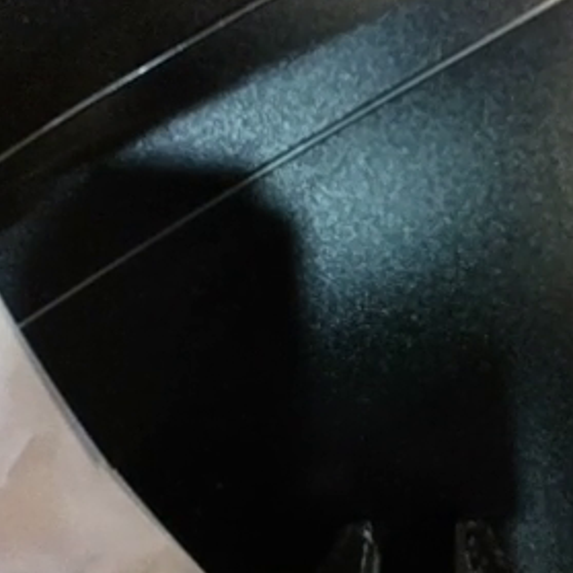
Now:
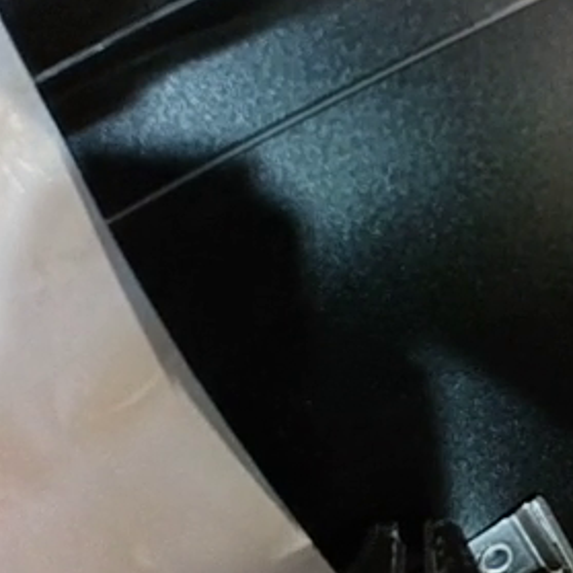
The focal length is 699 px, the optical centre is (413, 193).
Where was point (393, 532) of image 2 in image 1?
on the gripper
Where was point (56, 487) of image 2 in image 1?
out of view
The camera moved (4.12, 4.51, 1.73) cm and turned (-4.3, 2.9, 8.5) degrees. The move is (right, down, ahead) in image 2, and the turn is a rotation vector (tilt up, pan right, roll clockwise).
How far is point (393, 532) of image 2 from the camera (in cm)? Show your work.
Match in image 1: it moves with the camera, so can't triangulate
Depth by eye ~ 9.2 cm
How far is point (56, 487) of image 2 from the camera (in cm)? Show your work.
Match in image 1: out of view, so can't triangulate
Depth by eye ~ 8.0 cm
